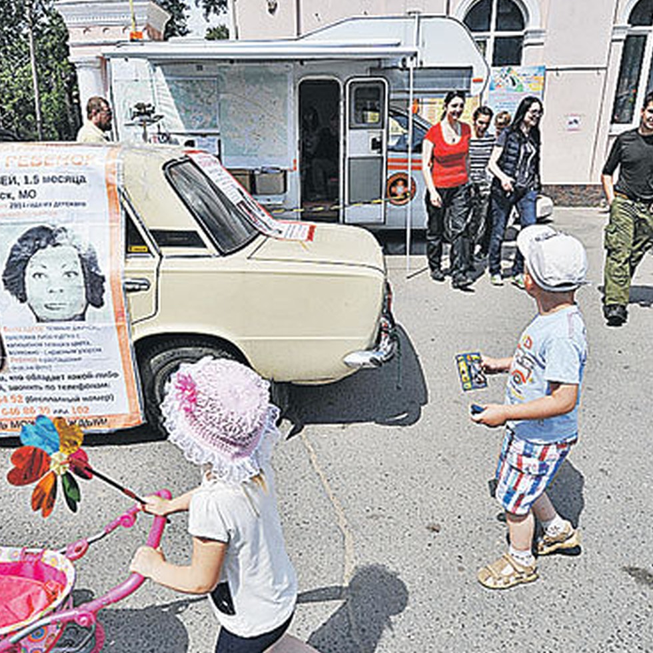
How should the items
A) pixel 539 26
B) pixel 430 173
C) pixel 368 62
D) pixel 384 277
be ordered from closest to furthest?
pixel 384 277 < pixel 430 173 < pixel 368 62 < pixel 539 26

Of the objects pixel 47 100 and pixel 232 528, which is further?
pixel 47 100

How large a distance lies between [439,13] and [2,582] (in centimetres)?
1325

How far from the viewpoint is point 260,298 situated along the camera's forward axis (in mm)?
3740

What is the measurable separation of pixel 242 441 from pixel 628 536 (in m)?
2.49

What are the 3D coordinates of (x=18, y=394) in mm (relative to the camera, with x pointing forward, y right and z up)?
(3681, -1800, -400)

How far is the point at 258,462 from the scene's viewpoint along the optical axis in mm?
1746

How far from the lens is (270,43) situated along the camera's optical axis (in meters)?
8.27

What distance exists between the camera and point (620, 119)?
1358cm

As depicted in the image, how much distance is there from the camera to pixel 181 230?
372cm

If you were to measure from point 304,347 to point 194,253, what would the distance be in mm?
850

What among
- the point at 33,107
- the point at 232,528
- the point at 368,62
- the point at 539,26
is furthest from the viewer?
the point at 33,107

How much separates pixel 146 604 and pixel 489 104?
12002mm

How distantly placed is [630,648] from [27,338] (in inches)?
130

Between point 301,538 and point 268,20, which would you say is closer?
point 301,538

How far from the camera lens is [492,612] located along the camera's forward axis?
275 centimetres

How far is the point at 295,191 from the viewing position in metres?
9.24

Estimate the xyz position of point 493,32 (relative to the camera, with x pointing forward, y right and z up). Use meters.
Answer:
(13.15, 3.34, 5.89)

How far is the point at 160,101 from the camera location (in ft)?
29.4

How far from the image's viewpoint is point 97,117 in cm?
675

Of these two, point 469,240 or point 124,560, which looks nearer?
point 124,560

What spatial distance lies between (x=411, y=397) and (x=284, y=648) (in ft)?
9.29

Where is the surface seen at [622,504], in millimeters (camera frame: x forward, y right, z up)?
(3544, 1615, -973)
